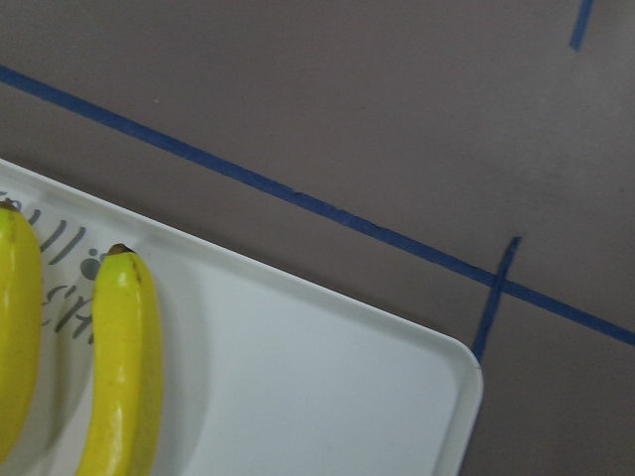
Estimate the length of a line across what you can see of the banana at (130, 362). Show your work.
True size ≈ 3.5 cm
Edges: (95, 359), (161, 366)
Size in pixels = √((161 − 95)² + (366 − 359)²) = 66 px
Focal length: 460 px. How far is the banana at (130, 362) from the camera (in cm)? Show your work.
Distance = focal length × true size ÷ size in pixels = 460 × 3.5 ÷ 66 = 24.4 cm
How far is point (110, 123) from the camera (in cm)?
29.9
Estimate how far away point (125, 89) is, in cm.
30.3
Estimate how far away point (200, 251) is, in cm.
29.6
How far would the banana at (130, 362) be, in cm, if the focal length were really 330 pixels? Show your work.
Distance = focal length × true size ÷ size in pixels = 330 × 3.5 ÷ 66 = 17.5 cm
